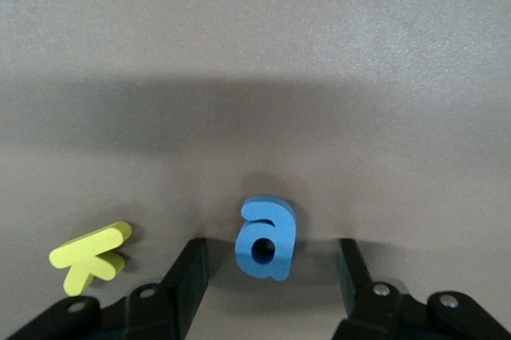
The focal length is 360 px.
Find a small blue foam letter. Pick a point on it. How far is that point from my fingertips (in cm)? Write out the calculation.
Where the fingertips would meet: at (272, 254), depth ≈ 16.4 cm
Small blue foam letter: at (266, 240), depth ≈ 15.3 cm
Forward = object depth - fingertip depth = 15.3 - 16.4 = -1.1 cm
Right of the fingertips ≈ -0.2 cm
Down from the fingertips ≈ -1.0 cm
Straight-line distance = sqrt(forward^2 + right^2 + down^2) = sqrt((-1.1)^2 + (-0.2)^2 + (-1.0)^2) = 1.5 cm
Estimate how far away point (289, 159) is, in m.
0.146
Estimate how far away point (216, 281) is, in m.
0.155
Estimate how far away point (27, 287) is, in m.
0.157
